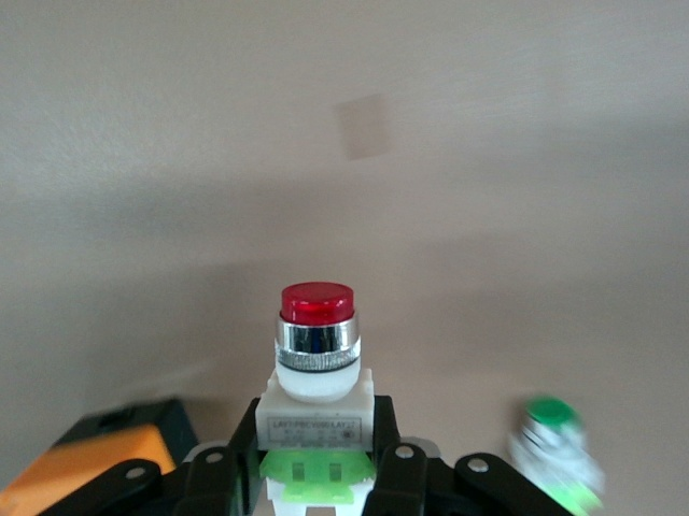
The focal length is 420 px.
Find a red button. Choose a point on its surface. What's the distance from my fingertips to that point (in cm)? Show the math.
Where the fingertips would meet: pixel (321, 420), depth ≈ 16.4 cm
Red button: pixel (317, 303), depth ≈ 13.2 cm
Forward = object depth − fingertip depth = 13.2 − 16.4 = -3.2 cm
Right of the fingertips ≈ 0.1 cm
Down from the fingertips ≈ -4.9 cm
Total distance = √(forward² + right² + down²) = √((-3.2)² + 0.1² + (-4.9)²) = 5.9 cm
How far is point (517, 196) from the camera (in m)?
0.223
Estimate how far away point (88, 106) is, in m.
0.215
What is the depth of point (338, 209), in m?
0.226
